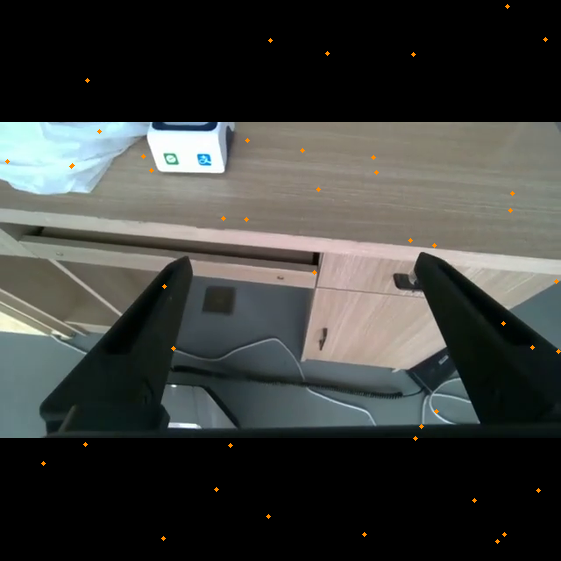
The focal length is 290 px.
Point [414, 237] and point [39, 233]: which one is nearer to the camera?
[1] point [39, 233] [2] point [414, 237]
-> [2] point [414, 237]
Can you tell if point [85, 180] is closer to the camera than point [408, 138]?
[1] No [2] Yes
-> [2] Yes
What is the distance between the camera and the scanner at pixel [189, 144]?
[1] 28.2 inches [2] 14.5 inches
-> [2] 14.5 inches
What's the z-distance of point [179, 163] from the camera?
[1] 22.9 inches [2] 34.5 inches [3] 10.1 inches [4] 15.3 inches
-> [4] 15.3 inches
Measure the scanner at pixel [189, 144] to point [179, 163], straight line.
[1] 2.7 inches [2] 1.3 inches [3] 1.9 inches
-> [2] 1.3 inches
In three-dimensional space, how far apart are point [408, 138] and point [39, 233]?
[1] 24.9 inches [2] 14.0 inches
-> [1] 24.9 inches
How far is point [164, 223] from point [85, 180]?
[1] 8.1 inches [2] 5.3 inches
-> [2] 5.3 inches
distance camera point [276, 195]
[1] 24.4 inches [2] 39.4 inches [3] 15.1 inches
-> [3] 15.1 inches
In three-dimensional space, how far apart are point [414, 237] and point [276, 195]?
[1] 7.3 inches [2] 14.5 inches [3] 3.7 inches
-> [1] 7.3 inches
